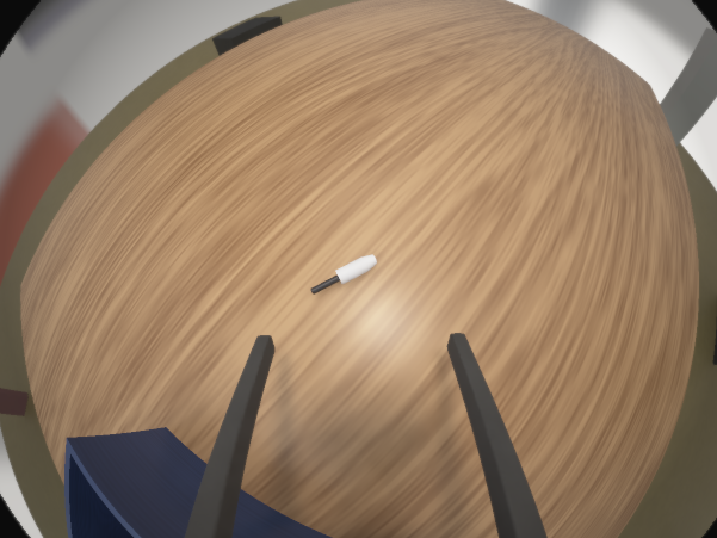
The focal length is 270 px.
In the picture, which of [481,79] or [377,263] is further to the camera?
[481,79]

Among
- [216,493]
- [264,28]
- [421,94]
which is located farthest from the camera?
[264,28]

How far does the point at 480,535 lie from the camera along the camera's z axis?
3.59 inches

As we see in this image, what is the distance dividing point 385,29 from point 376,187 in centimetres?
37.5

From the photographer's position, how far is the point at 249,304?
0.157 meters

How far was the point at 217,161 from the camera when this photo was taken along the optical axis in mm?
211

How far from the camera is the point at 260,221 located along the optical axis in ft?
0.590

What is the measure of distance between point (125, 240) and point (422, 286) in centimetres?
27.3

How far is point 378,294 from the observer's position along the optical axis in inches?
6.08

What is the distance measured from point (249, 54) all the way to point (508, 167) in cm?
43.4

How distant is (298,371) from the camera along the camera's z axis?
141 millimetres

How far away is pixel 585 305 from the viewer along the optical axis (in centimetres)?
13.9

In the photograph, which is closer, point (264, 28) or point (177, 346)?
point (177, 346)

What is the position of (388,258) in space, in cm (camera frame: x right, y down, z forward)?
(1.8, -0.7, 16.2)

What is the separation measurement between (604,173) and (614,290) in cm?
14.0

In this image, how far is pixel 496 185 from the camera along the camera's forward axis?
17.9cm

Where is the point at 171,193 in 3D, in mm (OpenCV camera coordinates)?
(-179, -73, 203)
